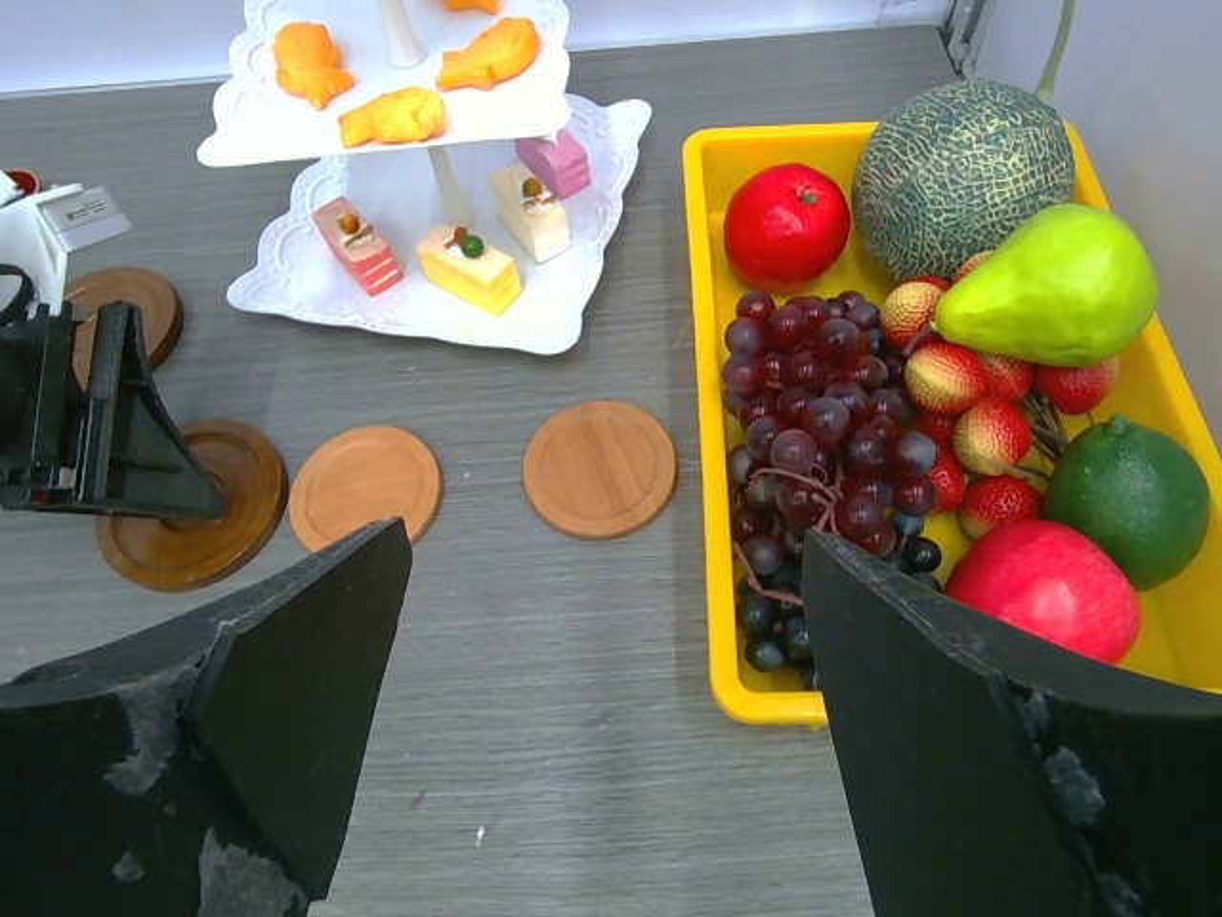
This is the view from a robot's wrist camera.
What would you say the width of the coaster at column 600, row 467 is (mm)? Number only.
88
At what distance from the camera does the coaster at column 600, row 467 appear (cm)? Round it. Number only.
43
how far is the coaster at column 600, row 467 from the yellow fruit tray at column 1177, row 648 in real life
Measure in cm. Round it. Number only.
31
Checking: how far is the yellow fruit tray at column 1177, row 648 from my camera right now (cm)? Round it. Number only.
36
